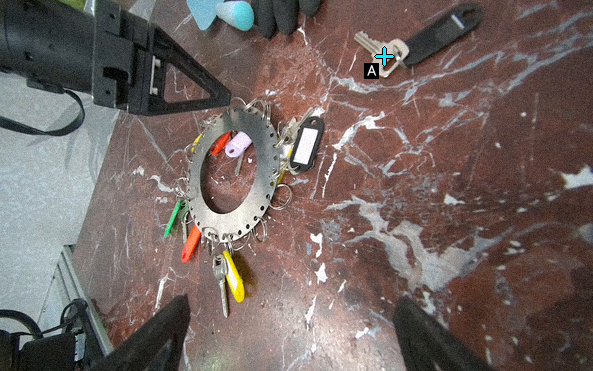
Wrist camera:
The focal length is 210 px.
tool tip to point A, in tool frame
7.5 cm right, 9.9 cm up and 12.2 cm forward from the fingertips.
